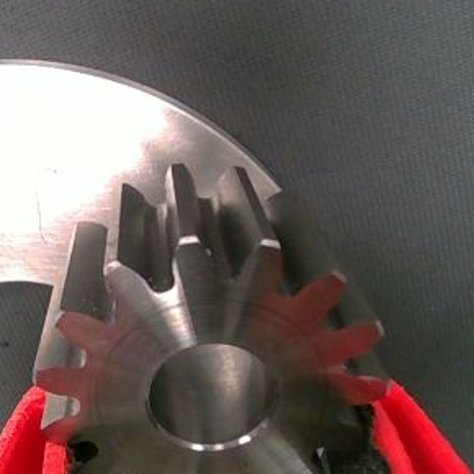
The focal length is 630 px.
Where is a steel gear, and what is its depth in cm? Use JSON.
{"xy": [208, 383], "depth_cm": 8.0}
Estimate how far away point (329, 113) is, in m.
0.124
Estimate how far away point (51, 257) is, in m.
0.130
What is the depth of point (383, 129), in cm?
12.5
